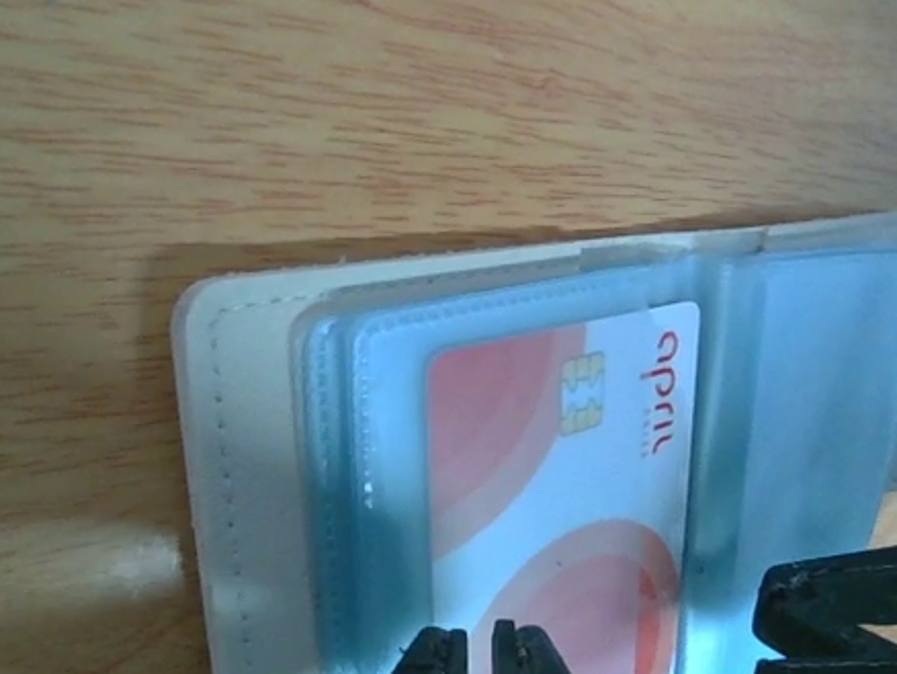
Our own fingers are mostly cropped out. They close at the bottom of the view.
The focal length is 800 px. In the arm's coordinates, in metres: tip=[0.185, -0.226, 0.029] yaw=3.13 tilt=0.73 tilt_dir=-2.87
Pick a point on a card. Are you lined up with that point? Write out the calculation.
Card: at (558, 425)
Where the gripper would land if lowered vertically: (424, 630)
Offset right in the picture ≈ 0.023 m
Offset up in the picture ≈ 0.024 m
Picture right, in the arm's axes = (cos(yaw), sin(yaw)) = (cos(3.13), sin(3.13)) = (-1.000, 0.012)
Picture up, in the arm's axes = (-sin(yaw), cos(yaw)) = (-0.012, -1.000)
Move = offset right * picture right + offset up * picture up = 0.023 * (-1.000, 0.012) + 0.024 * (-0.012, -1.000) = (-0.023, -0.024) m
New position = tip + move = (0.185, -0.226) + (-0.023, -0.024) = (0.162, -0.250) m
Length of the move = sqrt((-0.023)^2 + (-0.024)^2) = 0.033 m
Lined up (within 0.02 m)? 0.033 >= 0.02, so no
